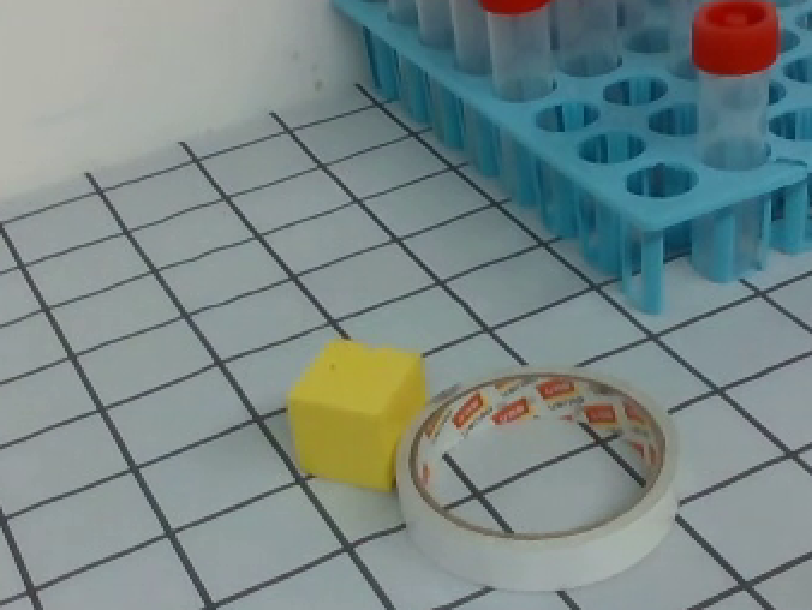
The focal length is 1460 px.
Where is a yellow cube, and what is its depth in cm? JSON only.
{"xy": [356, 397], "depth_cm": 48.0}
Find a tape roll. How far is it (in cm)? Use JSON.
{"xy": [527, 563], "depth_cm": 44.5}
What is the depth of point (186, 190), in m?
0.679
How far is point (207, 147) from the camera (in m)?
0.713
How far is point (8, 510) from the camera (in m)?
0.506
